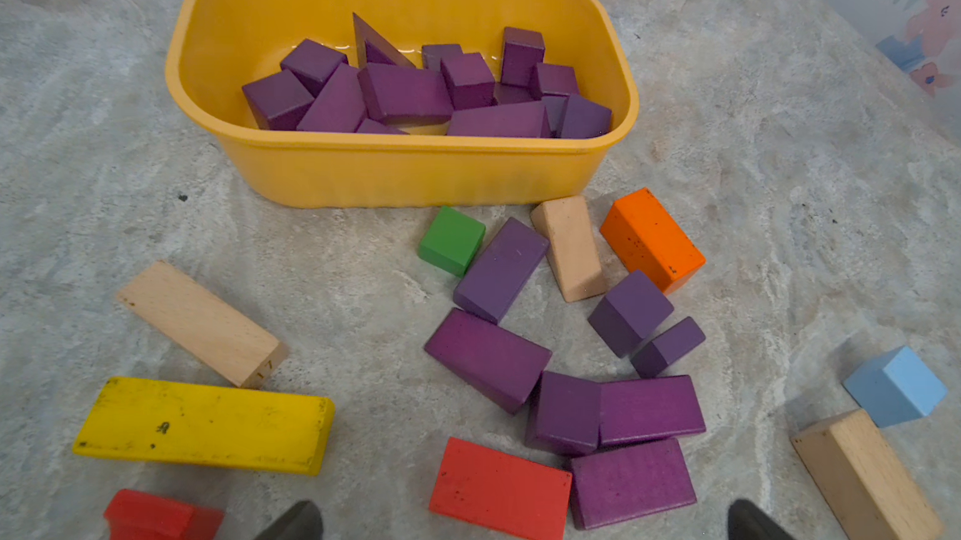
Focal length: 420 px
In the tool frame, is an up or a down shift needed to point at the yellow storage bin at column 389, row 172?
Up.
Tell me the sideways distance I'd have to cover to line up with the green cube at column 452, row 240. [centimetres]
4.3 cm left.
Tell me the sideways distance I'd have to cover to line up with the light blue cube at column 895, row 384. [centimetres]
20.9 cm right.
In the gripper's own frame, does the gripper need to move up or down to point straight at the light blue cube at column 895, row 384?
Down.
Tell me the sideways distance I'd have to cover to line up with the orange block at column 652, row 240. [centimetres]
7.5 cm right.
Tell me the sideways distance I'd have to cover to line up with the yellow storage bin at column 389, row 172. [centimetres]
7.2 cm left.
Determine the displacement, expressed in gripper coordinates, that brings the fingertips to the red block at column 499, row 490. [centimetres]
1.2 cm left, 7.6 cm down, 6.4 cm forward.
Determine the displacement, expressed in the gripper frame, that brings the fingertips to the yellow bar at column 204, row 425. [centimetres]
13.5 cm left, 4.4 cm down, 6.9 cm forward.
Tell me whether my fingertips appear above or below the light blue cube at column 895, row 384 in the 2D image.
Below.
